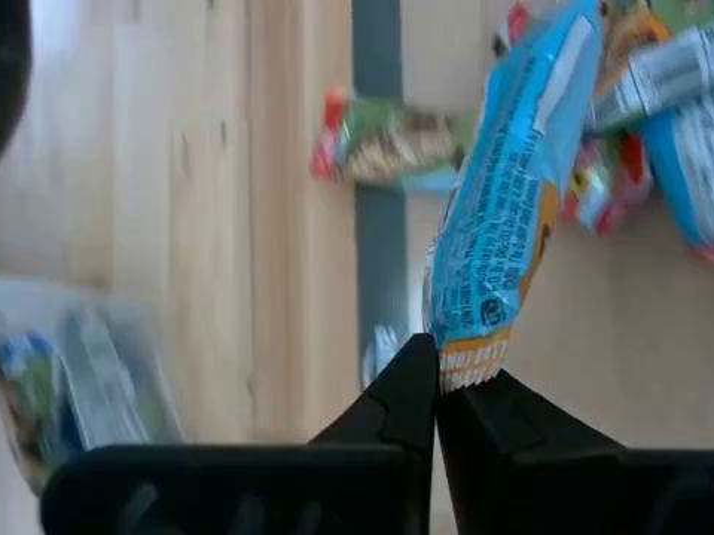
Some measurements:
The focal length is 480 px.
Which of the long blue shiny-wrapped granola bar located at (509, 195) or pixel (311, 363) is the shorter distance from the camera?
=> It's the long blue shiny-wrapped granola bar located at (509, 195).
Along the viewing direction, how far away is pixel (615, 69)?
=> Close to 14.8 cm.
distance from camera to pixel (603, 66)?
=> About 15.1 cm from the camera.
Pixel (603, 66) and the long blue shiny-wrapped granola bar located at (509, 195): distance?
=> I get 9.9 cm.
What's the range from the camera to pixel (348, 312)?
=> The camera is 22.6 cm from pixel (348, 312).
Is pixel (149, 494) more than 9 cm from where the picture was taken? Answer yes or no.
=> No.
